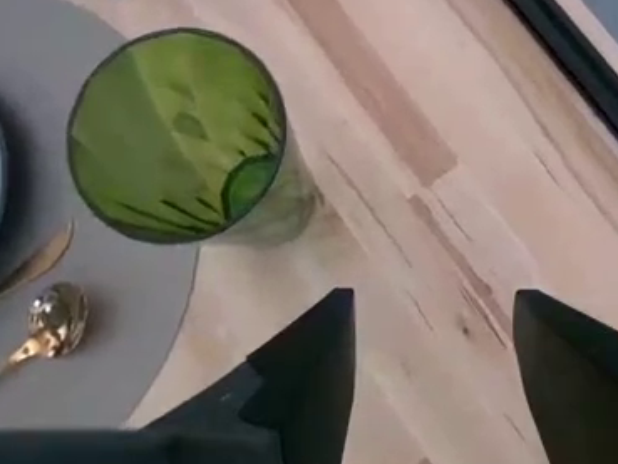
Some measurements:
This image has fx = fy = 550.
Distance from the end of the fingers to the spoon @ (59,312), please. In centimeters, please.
The fingertips are 32.6 cm from the spoon @ (59,312).

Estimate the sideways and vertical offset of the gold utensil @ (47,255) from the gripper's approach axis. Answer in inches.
The alignment correction needed for the gold utensil @ (47,255) in the end effector's frame is 9.7 in left and 3.8 in down.

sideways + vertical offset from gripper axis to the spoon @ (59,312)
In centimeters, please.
The sideways and vertical offset from the gripper's axis to the spoon @ (59,312) is 22.2 cm left and 11.9 cm down.

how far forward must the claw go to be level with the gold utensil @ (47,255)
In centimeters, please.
The gold utensil @ (47,255) is 24.6 cm ahead.

